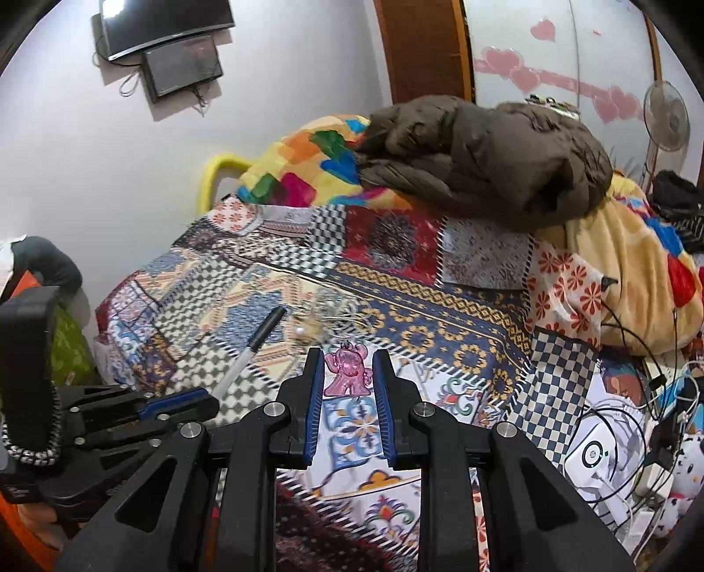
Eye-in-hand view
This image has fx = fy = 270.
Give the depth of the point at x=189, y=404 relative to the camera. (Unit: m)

0.148 metres.

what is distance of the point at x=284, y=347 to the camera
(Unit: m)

0.360 metres.

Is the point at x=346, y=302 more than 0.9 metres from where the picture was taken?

No.

